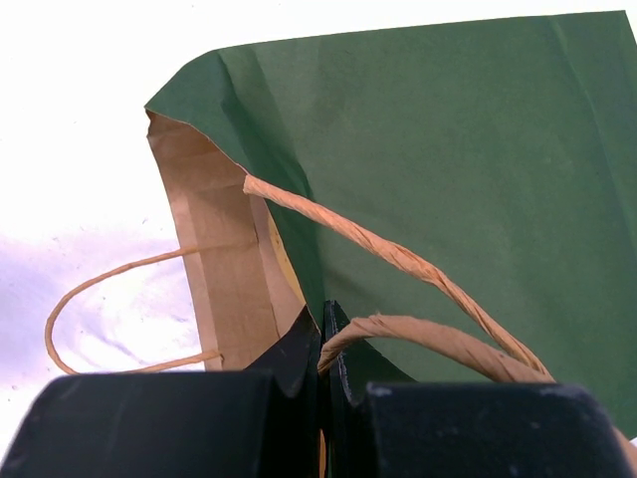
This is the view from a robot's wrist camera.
- Point (16, 335) is how far from the camera? A rough figure will do.
- 30 cm.
- quick check: point (577, 282) or point (341, 350) closer to cam?
- Point (341, 350).
- Can you tell me which is farther away, point (124, 75) or the paper bag near (448, 149)?
- Point (124, 75).
- What's the spatial distance between point (128, 331) and the paper bag near (448, 149)? A rough figure will do.
- 28 cm.
- Judging from the image, how far is point (132, 363) from point (124, 75)? A rough figure will do.
- 23 cm.
- What's the depth of point (132, 363) in this frame? A rough figure will do.
- 30 cm.
- Answer this for the image: point (128, 331) closer to the camera than point (333, 356)? Return a boolean.
- False
